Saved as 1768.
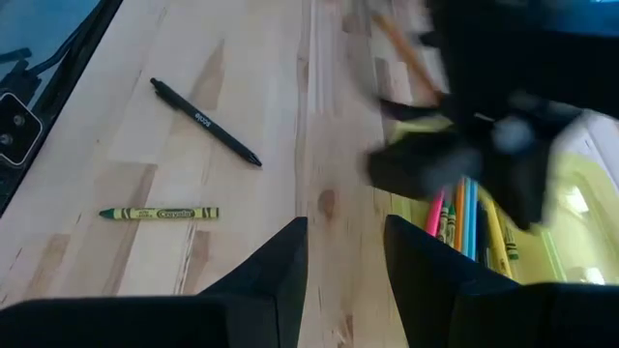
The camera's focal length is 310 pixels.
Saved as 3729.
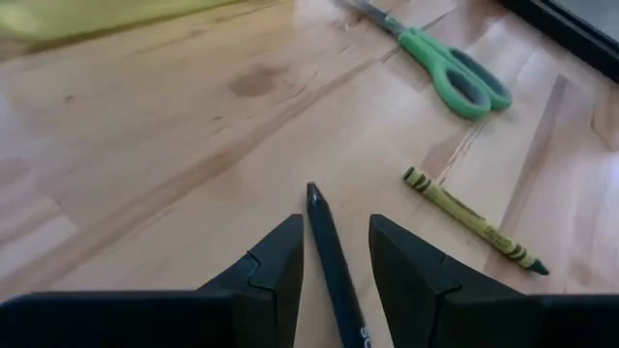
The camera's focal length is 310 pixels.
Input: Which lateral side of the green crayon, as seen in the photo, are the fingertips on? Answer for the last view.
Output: Left.
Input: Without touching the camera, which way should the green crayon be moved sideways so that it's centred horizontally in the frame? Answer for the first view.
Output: Right.
